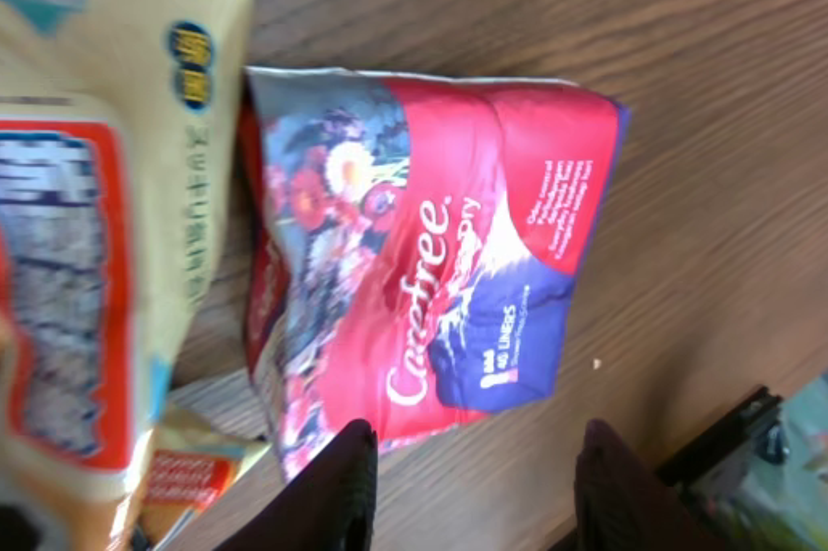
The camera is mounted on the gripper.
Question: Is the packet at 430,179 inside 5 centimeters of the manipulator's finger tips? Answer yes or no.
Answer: No.

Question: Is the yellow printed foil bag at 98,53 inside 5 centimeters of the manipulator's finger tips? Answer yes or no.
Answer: No.

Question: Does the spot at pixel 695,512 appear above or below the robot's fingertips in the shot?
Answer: Below.

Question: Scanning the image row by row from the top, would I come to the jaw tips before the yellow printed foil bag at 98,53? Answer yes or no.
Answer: No.

